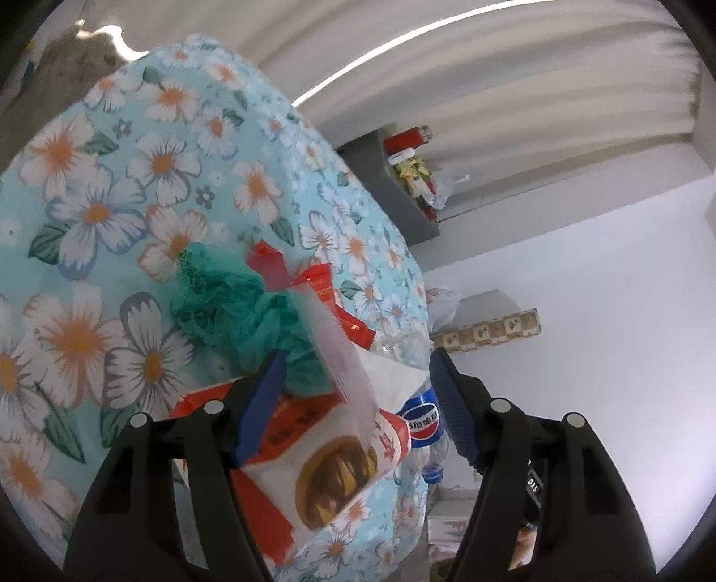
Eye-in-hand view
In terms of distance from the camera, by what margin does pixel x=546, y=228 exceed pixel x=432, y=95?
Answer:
About 31.2 centimeters.
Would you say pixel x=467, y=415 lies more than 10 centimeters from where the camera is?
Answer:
No
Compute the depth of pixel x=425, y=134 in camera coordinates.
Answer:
Depth: 93.5 centimeters.
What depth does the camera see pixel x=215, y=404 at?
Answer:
Looks like 7.3 centimeters.
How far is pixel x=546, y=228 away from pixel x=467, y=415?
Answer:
141.4 centimeters or so.
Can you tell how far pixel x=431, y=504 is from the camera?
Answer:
Approximately 132.3 centimeters.
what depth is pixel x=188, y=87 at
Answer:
17.1 centimeters from the camera.
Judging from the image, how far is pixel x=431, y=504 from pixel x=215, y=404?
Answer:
About 194.1 centimeters apart.
